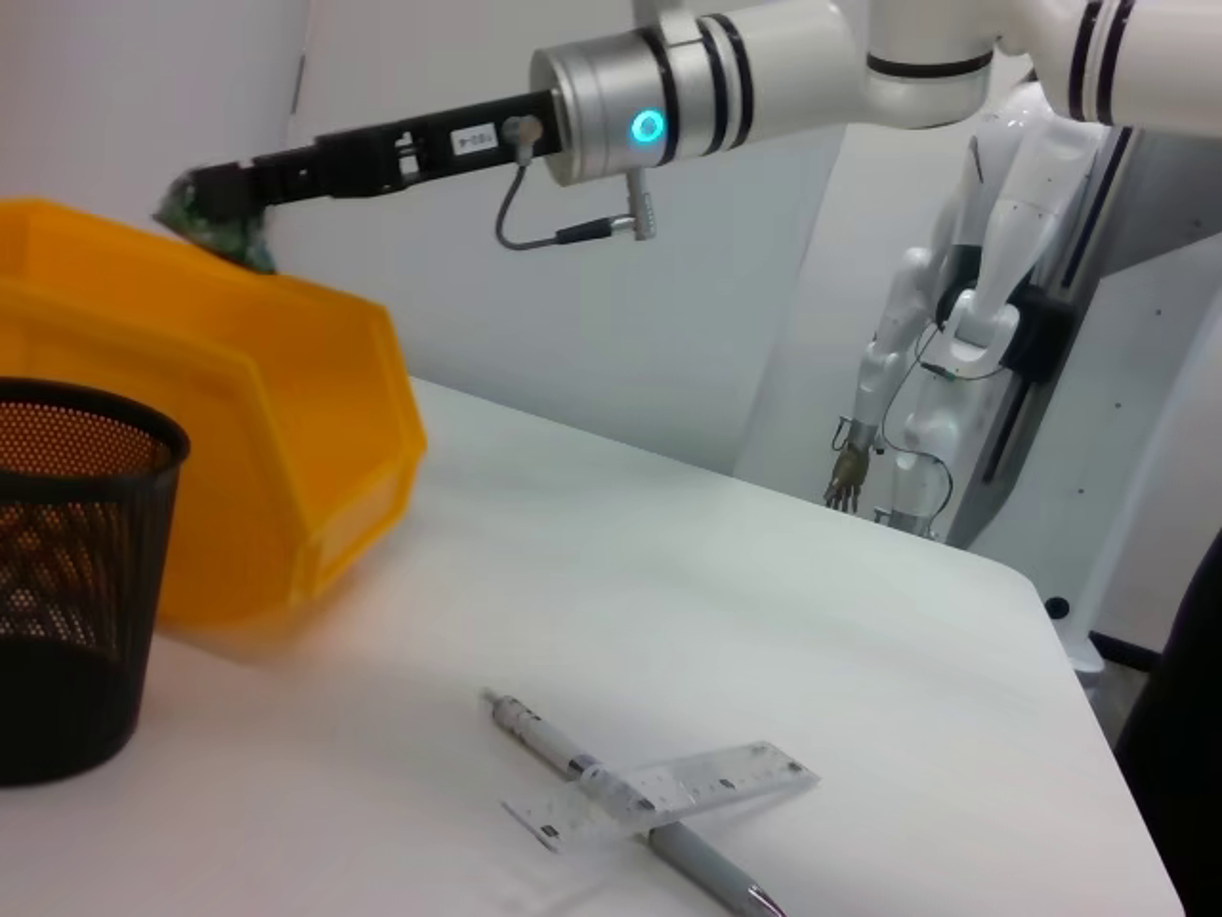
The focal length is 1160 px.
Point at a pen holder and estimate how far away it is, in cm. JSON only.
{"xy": [67, 595], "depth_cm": 34.3}
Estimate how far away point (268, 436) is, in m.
0.423
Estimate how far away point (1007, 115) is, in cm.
196.4
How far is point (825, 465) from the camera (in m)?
2.721
